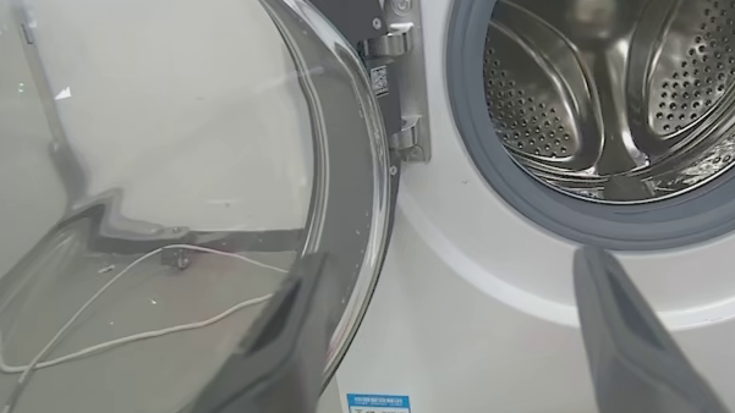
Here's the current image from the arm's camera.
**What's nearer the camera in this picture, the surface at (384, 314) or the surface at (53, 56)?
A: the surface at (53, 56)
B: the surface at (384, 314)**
A

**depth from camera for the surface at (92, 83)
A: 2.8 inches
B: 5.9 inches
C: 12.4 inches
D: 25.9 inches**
C

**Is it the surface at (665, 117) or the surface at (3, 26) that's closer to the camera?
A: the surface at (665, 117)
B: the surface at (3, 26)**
B

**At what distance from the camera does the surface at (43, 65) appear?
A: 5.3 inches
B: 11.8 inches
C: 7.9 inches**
B

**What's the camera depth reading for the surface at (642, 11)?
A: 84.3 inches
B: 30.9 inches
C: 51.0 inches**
B

